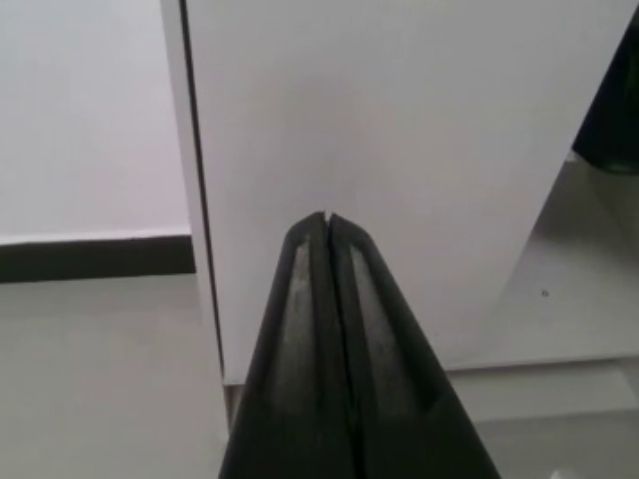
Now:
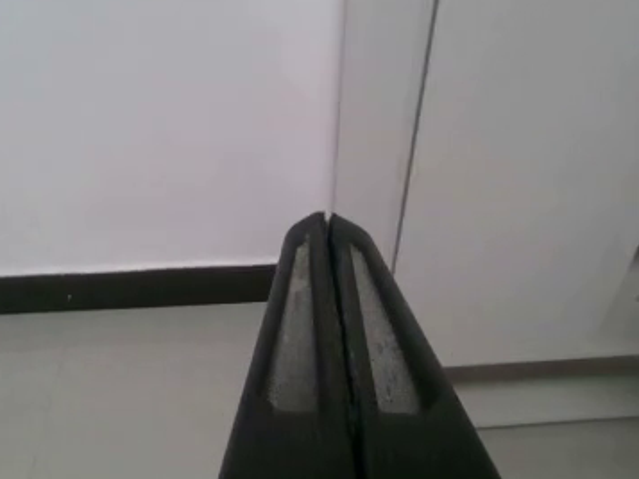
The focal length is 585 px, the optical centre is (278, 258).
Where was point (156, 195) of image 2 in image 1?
out of view
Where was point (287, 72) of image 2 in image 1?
[115, 18]
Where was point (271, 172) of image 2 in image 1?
[120, 137]
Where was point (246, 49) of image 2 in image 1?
out of view
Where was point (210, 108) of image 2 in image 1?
[29, 62]
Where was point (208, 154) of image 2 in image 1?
[39, 117]
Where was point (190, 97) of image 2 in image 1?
[1, 49]
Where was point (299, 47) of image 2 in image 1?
out of view
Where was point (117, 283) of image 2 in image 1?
out of view
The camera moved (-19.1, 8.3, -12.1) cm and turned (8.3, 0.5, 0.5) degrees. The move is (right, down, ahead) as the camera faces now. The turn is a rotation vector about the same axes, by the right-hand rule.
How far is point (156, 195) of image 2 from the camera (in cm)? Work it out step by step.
In image 1: out of view, so can't triangulate
Estimated depth: about 85.5 cm
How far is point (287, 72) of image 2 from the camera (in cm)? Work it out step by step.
In image 1: (115, 18)
Lens distortion: small
With the camera's turn undone = (115, 18) rotated by (-8.3, -0.5, -0.5) degrees = (116, 113)
Disparity in x = 116 - 287 = -171 px
Pixels from centre = 116 - 278 = -162 px
Depth = (focal length * move right - pixels from centre * move ahead) / disparity = (585 * (-19.1) - (-162) * (-12.1)) / (-171) = (-11173.5 - 1960.2) / (-171) = -13133.7 / (-171) = 76.8 cm
